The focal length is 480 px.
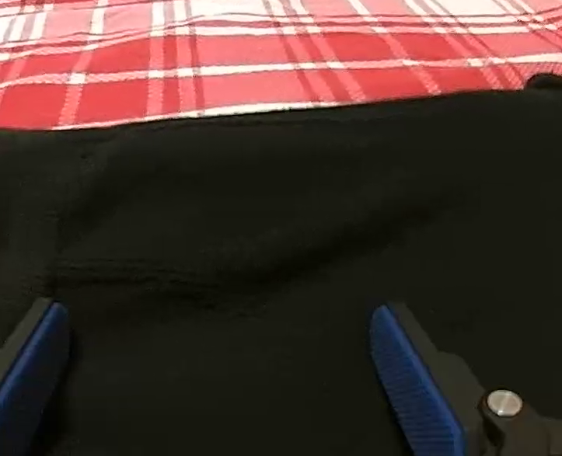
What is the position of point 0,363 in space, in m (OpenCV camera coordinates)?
(-0.053, 0.028, 0.078)

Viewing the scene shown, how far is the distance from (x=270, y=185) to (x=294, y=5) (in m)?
0.18

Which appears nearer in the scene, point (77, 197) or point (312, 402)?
point (312, 402)

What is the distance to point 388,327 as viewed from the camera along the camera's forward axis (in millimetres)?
106

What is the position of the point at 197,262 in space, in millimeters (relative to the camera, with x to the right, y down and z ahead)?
(-22, 9, 123)

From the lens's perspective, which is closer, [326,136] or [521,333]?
[521,333]

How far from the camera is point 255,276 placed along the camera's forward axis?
0.410 feet

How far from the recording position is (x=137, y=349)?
0.11 meters

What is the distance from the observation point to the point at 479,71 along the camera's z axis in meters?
0.22

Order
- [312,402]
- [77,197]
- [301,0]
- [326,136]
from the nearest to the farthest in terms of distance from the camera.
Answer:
[312,402], [77,197], [326,136], [301,0]

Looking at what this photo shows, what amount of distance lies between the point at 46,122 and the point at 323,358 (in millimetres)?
147

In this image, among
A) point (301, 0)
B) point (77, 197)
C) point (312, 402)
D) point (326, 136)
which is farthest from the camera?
point (301, 0)

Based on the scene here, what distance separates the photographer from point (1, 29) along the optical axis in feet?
0.79

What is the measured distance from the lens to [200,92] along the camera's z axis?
0.655 feet

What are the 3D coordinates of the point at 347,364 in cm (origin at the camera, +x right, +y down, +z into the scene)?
(1.7, 3.3, 11.1)

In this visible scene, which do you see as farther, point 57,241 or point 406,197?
point 406,197

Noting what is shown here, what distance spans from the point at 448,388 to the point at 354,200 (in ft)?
0.23

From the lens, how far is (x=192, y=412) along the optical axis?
99 mm

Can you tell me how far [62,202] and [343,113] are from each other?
0.10m

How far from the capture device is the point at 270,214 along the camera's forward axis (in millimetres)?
134

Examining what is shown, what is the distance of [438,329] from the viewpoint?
0.12 meters

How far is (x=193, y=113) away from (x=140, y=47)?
71 mm
